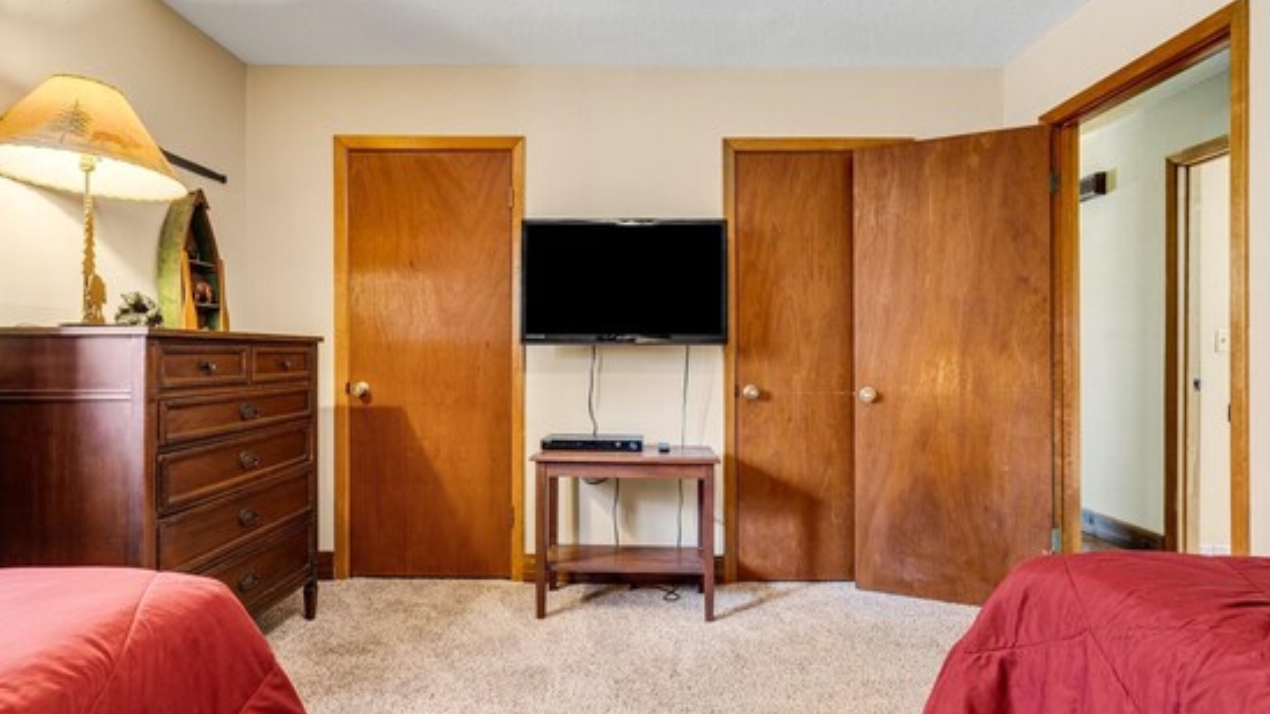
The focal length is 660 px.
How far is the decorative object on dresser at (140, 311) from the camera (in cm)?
200.8
